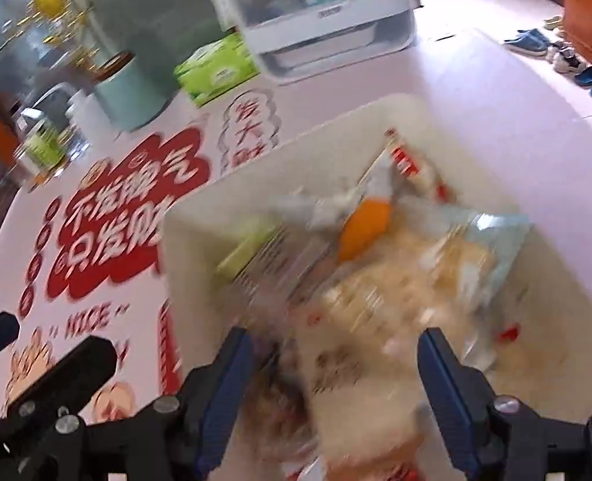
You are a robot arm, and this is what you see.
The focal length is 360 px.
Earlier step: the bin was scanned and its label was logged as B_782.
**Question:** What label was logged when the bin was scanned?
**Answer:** The bin's label was logged as B_782.

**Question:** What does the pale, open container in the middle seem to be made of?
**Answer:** It seems to be made of smooth plastic.

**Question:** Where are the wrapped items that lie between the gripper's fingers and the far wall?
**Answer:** In the off-white bin

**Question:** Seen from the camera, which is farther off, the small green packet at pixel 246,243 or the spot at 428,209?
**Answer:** the small green packet at pixel 246,243

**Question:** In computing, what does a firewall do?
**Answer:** Filters network traffic

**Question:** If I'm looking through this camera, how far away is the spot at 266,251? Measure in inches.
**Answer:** ~11.0 inches

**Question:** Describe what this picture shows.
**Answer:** A black gripper reaches over an open off-white bin of wrapped items, on a table covered with a pink cloth printed with red Chinese lettering.

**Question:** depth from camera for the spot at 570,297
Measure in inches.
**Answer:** ~6.1 inches

